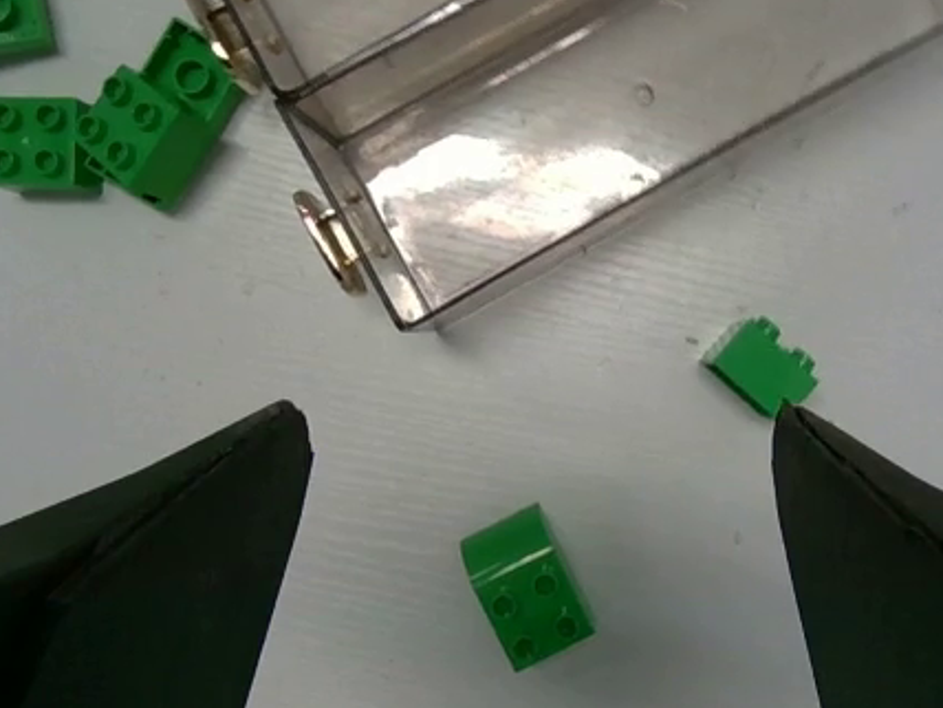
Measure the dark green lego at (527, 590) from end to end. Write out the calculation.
True span ≈ 4.8 cm
Edge pixels: (495, 525), (558, 652)
Span in pixels = √((558 − 495)² + (652 − 525)²) = 142 px
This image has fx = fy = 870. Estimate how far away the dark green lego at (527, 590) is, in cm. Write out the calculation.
Depth = focal length × true span ÷ span in pixels = 870 × 4.8 ÷ 142 = 29.4 cm
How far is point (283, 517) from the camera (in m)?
0.139
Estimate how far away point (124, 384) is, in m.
0.319
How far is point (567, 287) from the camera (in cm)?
32.0
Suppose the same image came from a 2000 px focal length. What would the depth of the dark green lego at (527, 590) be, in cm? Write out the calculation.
Depth = focal length × true span ÷ span in pixels = 2000 × 4.8 ÷ 142 = 67.6 cm
